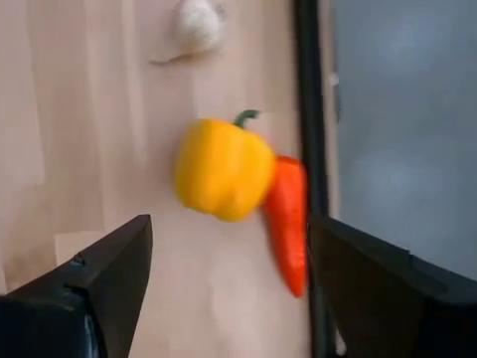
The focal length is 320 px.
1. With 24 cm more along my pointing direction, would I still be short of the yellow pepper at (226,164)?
no
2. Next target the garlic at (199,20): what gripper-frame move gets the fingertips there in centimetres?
left 0.8, then up 8.6, then forward 18.7
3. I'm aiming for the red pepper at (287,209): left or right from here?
right
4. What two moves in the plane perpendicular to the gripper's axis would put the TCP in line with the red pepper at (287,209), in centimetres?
right 7.0, then down 6.6
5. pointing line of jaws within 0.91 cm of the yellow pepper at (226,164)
no
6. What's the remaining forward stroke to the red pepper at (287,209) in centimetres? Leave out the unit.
16.0
